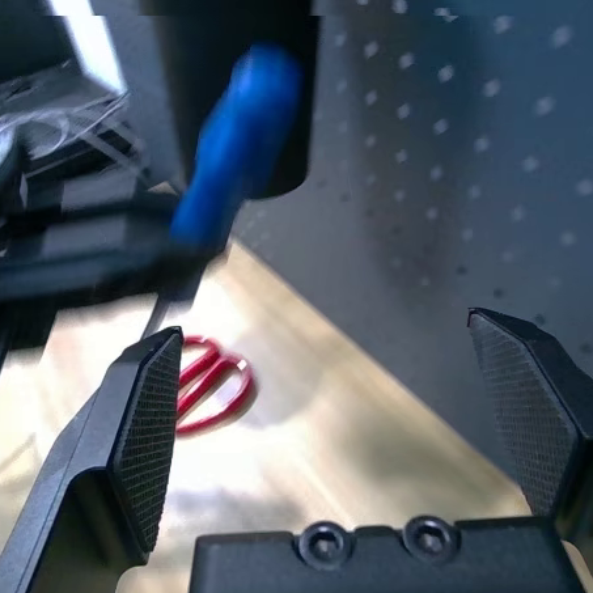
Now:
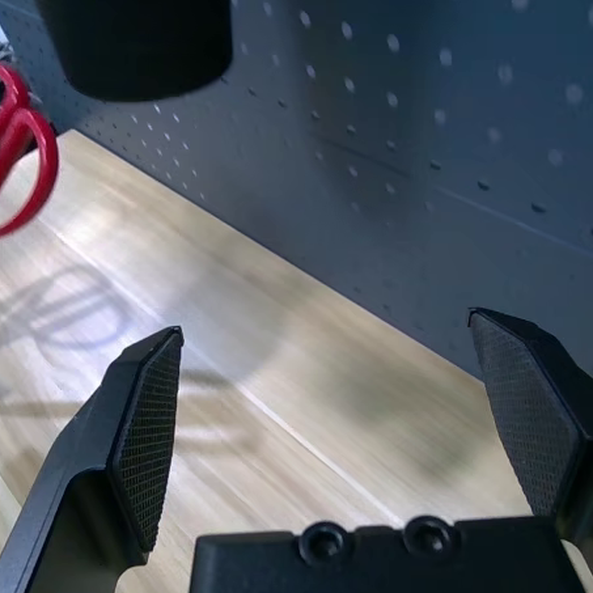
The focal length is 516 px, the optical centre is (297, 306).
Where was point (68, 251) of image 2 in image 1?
hidden
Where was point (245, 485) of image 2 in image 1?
[263, 516]
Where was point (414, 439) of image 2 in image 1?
[419, 502]
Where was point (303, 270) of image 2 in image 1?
[344, 335]
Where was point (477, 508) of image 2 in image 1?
hidden
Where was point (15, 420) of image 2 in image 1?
hidden
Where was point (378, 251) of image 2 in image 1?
[409, 331]
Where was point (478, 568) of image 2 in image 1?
on the gripper
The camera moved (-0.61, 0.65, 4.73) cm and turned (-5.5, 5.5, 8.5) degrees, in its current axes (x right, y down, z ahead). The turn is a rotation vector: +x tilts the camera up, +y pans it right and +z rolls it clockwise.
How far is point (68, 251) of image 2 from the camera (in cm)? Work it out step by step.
Same point in image 1: hidden, so can't triangulate
Depth ≈ 40.3 cm
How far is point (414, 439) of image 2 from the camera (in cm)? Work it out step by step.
Same point in image 1: (419, 502)
Lens distortion: small
With the camera's turn undone = (419, 502) rotated by (5.5, -5.5, -8.5) degrees = (388, 429)
Disparity in x = 388 - 414 = -26 px
Pixels from centre = 388 - 297 = 91 px
Depth = (focal length · move right - pixels from centre · move ahead) / disparity = (516 · (-0.61) - 91 · 4.73) / (-26) = (-314.76 - 430.43) / (-26) = -745.19 / (-26) = 28.7 cm
